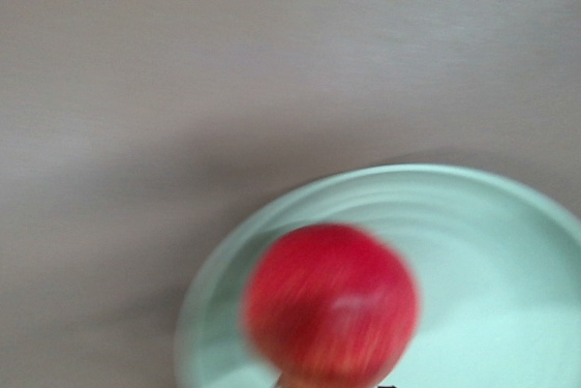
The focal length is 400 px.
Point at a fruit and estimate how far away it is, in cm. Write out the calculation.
Position in the image: (330, 311)
Endpoints: (290, 231), (372, 387)
Apparent size = √((372 - 290)² + (387 - 231)²) = 176 px
Real size ≈ 7.4 cm
Depth = focal length × real size / apparent size = 400 × 7.4 / 176 = 16.8 cm
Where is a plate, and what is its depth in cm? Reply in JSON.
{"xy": [500, 300], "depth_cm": 20.9}
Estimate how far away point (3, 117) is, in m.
0.21
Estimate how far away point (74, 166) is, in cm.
21.5
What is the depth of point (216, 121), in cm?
20.0
